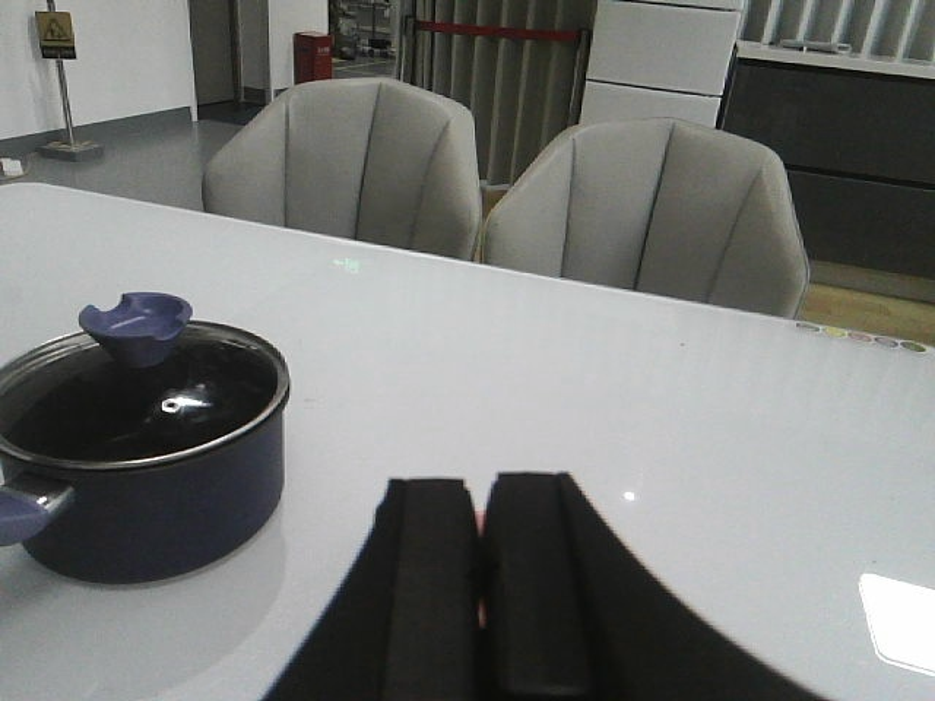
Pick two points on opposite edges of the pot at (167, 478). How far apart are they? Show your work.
True span ≈ 17.0 cm
Edge pixels: (144, 292), (144, 580)
Apparent span = 580 - 292 = 288 px
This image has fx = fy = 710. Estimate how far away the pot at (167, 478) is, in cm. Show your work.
Distance from the camera = focal length × true span / apparent span = 710 × 17.0 / 288 = 41.9 cm
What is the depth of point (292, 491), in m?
0.507
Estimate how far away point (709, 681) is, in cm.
7.2
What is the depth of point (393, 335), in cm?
73.4
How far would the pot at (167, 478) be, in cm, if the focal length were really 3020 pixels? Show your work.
Distance from the camera = focal length × true span / apparent span = 3020 × 17.0 / 288 = 178.3 cm
